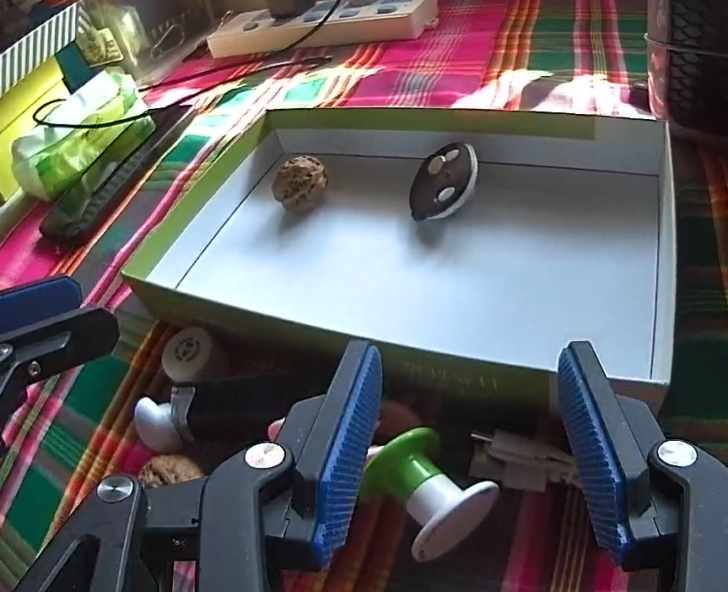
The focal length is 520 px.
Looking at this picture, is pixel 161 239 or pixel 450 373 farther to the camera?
pixel 161 239

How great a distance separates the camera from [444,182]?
245mm

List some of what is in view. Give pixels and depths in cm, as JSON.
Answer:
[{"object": "small grey plug", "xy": [520, 457], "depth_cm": 15.9}, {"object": "green-and-white spool", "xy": [427, 480], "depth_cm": 15.0}]

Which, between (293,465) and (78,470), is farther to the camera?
(78,470)

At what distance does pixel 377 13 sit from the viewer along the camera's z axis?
42.5cm

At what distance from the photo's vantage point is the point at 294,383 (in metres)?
0.184

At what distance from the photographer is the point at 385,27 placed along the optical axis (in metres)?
0.423

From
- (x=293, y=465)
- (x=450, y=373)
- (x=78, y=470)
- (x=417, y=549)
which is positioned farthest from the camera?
(x=78, y=470)

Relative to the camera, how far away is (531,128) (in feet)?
0.803

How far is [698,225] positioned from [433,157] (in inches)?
5.53

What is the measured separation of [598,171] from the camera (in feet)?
0.803

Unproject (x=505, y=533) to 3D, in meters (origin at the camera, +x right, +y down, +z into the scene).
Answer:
(0.043, 0.079, 0.154)

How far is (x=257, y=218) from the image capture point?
295 mm

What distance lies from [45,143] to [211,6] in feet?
1.221

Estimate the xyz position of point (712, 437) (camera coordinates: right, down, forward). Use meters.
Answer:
(0.118, 0.055, 0.148)

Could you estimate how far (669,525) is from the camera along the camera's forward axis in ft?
0.209

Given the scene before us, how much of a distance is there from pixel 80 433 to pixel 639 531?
25.0cm

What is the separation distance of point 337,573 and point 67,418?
0.549 ft
